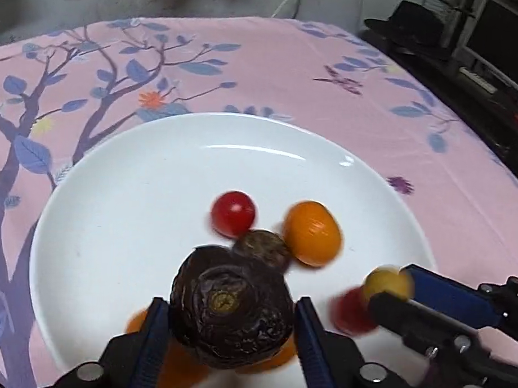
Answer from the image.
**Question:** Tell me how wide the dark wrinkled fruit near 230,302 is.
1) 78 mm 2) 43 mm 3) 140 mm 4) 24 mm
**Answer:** 2)

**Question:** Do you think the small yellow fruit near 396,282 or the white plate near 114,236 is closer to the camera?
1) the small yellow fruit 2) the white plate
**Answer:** 1)

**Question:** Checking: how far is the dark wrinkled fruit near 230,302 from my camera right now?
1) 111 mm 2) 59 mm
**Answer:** 1)

